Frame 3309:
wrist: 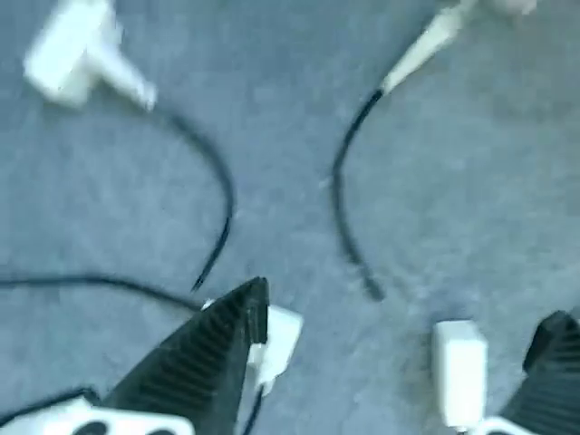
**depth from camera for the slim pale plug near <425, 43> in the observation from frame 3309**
Approximately 21.7 cm

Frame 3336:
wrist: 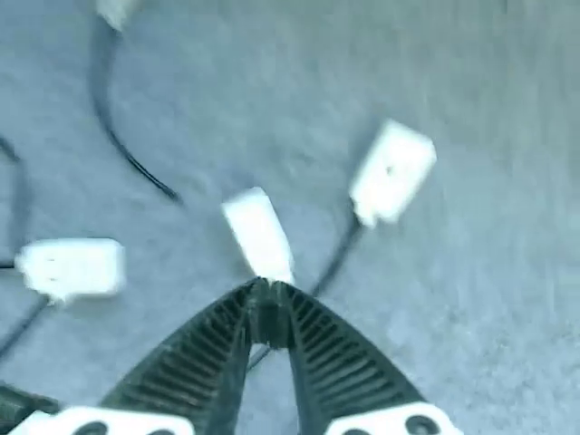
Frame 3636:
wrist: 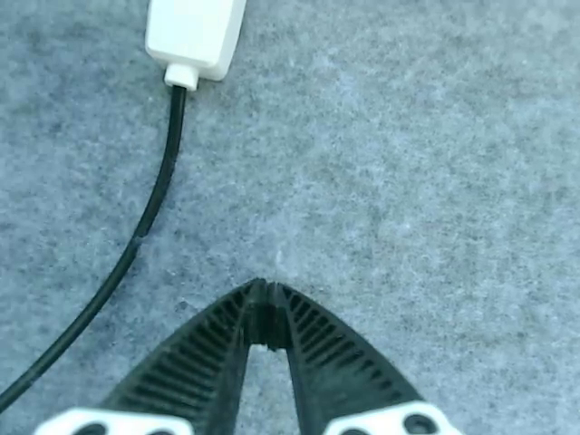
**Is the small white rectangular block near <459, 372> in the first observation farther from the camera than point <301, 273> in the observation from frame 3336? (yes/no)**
No

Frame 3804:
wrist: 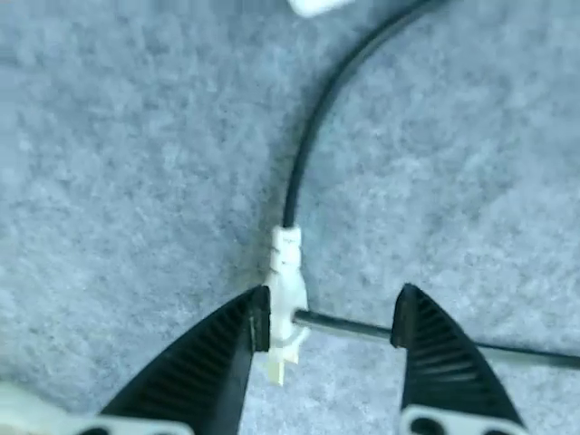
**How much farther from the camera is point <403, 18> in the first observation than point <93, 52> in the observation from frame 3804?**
10.7 cm

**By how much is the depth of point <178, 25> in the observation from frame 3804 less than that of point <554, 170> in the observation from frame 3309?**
11.5 cm

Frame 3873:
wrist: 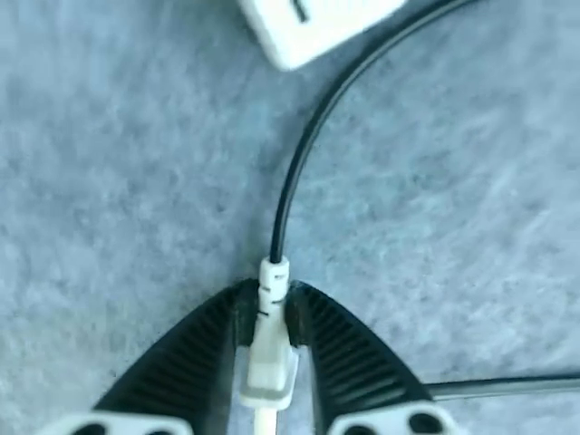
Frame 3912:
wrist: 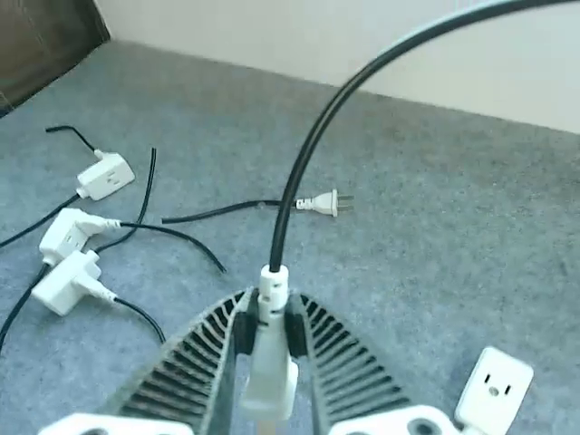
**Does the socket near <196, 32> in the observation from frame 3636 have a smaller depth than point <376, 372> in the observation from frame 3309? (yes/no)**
Yes

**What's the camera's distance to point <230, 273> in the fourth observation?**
Approximately 14.0 cm

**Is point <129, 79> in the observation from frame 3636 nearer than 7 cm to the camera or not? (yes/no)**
No

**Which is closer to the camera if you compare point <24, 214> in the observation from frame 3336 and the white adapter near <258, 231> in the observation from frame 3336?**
The white adapter near <258, 231> in the observation from frame 3336

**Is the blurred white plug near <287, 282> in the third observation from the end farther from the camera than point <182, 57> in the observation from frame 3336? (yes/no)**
No

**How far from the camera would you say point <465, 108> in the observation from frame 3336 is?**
Approximately 24.3 cm

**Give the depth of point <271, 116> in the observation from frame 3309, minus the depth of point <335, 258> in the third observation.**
7.9 cm

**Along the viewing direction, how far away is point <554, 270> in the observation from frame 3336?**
Approximately 24.9 cm

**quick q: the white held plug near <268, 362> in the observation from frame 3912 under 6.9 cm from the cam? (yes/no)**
No

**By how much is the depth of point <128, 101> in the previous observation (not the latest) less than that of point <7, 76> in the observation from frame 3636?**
6.0 cm

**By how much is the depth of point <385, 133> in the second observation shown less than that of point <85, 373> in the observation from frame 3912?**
8.7 cm

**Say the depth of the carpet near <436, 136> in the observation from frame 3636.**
Approximately 15.9 cm

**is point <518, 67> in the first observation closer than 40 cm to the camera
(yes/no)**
Yes

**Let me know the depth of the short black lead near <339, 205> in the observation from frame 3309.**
Approximately 23.3 cm

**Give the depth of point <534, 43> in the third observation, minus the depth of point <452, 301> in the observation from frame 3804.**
2.3 cm

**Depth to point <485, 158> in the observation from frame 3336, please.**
Approximately 24.5 cm

